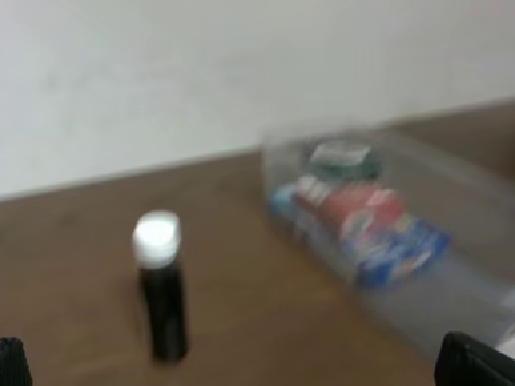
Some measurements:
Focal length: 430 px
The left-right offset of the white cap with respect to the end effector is four centimetres left.
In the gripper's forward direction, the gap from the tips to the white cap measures nineteen centimetres.
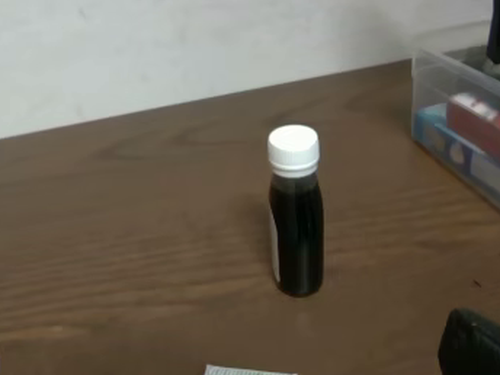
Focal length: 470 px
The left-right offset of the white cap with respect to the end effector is five centimetres right.
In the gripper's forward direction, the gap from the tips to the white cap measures nineteen centimetres.
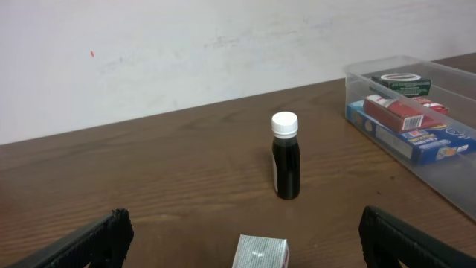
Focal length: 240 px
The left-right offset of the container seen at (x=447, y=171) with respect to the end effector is twenty-four centimetres right.
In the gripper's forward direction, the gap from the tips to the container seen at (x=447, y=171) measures sixteen centimetres.
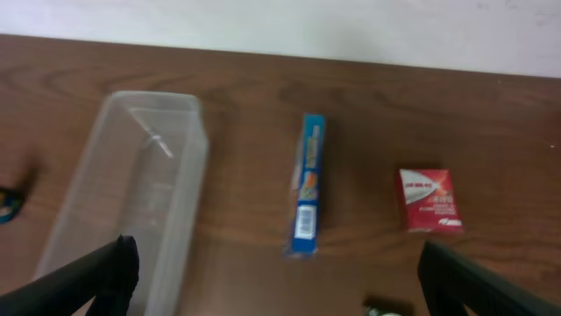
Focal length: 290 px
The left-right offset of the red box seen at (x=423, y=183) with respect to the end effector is twenty centimetres right.
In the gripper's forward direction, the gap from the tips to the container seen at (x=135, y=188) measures thirty-one centimetres.
